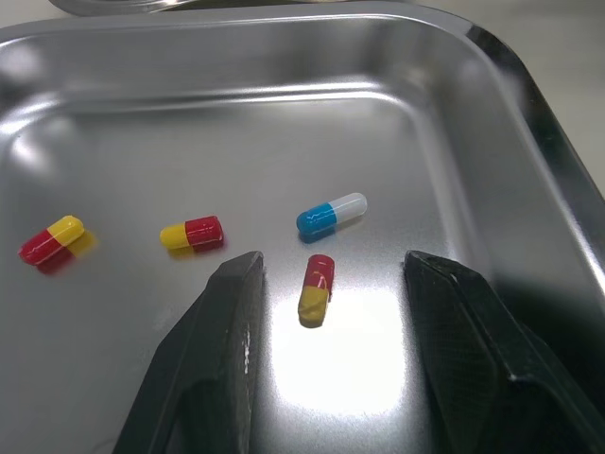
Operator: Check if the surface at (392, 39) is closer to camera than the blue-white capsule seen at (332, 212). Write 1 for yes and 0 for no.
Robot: 0
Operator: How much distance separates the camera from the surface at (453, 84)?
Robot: ~12.7 cm
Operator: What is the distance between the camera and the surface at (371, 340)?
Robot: ~9.6 cm
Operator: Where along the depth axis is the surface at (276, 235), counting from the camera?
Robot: ~11.5 cm
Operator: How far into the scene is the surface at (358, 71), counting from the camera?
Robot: ~14.5 cm
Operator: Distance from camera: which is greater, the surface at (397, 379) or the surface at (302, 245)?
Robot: the surface at (302, 245)
